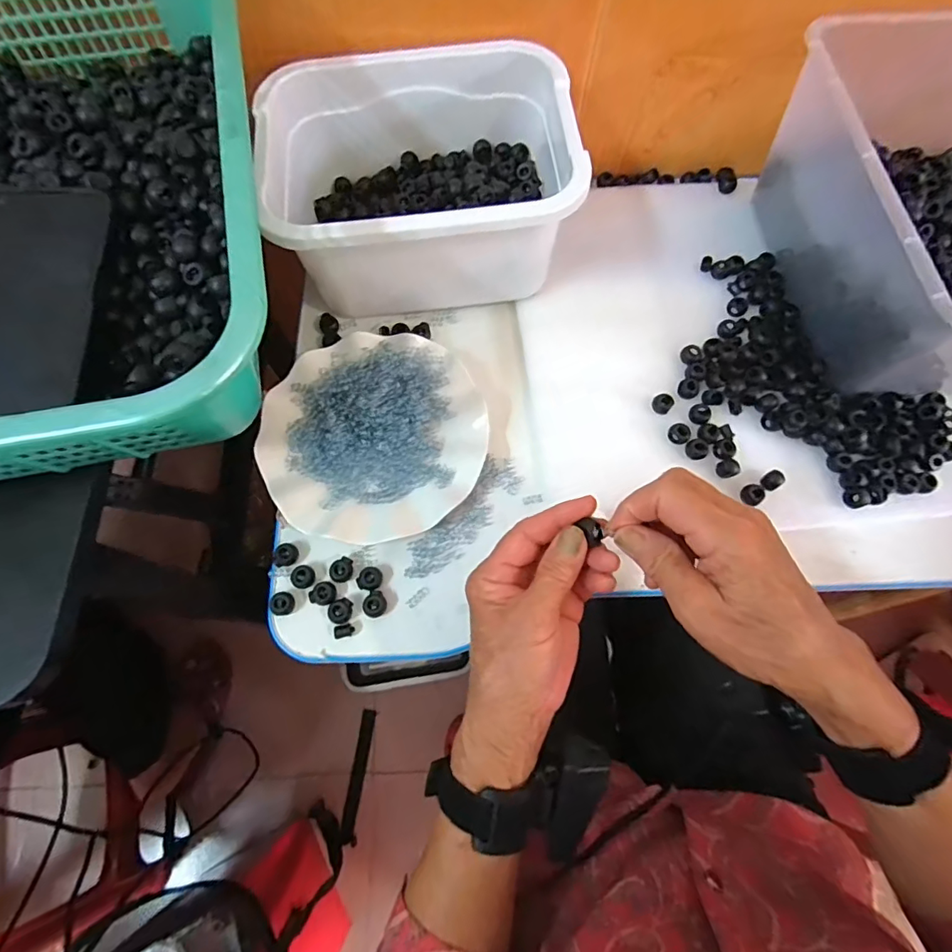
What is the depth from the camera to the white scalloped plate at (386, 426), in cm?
40.9
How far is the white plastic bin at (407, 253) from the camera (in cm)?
43.1
